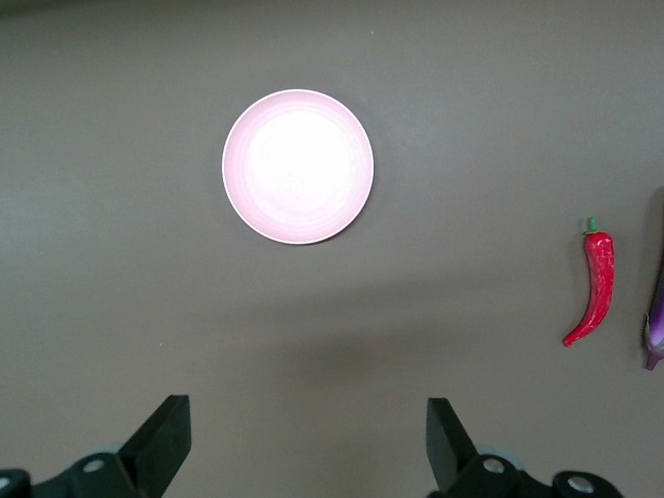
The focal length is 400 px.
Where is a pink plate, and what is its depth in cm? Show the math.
Location: (298, 158)
Opposite edges: (297, 89), (297, 243)
Size in pixels = 243 − 89 = 154 px
True size ≈ 19.9 cm
Distance = focal length × true size / size in pixels = 400 × 19.9 / 154 = 51.7 cm
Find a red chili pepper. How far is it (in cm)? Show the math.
Location: (598, 241)
Opposite edges: (584, 337), (605, 233)
Size in pixels = √((605 − 584)² + (337 − 233)²) = 106 px
True size ≈ 14.1 cm
Distance = focal length × true size / size in pixels = 400 × 14.1 / 106 = 53.2 cm
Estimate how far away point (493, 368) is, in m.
0.562
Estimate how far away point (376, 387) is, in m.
0.574
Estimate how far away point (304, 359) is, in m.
0.574
